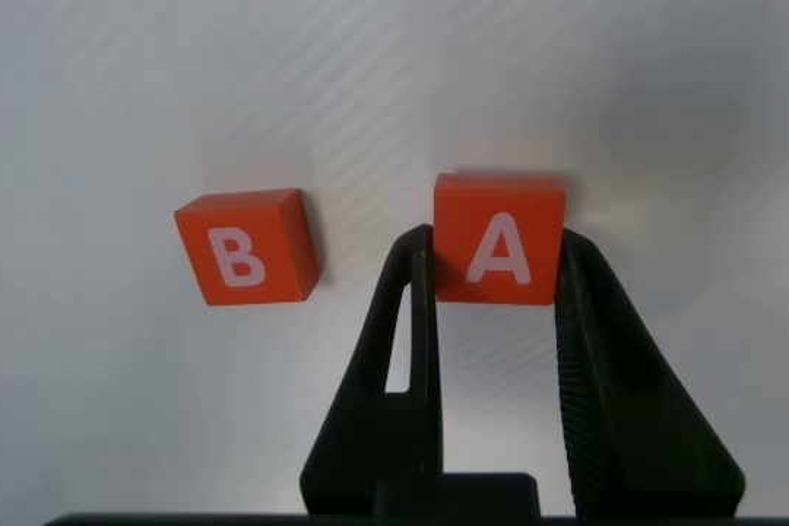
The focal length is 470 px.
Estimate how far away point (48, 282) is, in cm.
15.3
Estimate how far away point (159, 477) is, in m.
0.191
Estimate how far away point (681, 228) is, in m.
0.132
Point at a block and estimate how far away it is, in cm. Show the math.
Position in the image: (243, 228)
Edges: (187, 253), (312, 243)
Apparent size = √((312 - 187)² + (253 - 243)²) = 125 px
True size ≈ 3.3 cm
Distance from the camera = focal length × true size / apparent size = 470 × 3.3 / 125 = 12.4 cm
